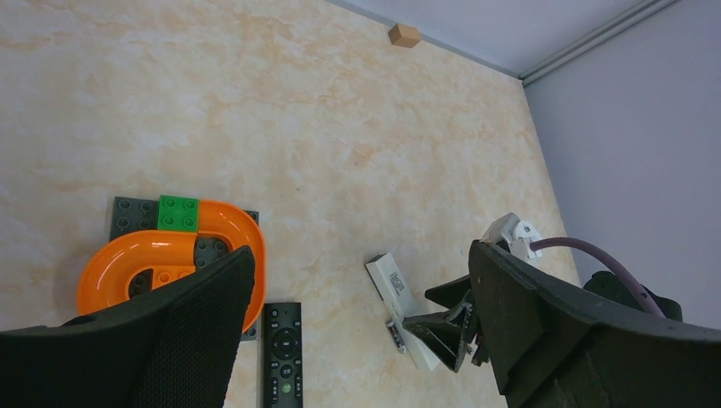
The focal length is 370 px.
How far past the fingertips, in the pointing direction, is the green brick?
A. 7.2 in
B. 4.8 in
B
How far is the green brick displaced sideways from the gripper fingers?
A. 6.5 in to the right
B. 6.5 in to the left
B
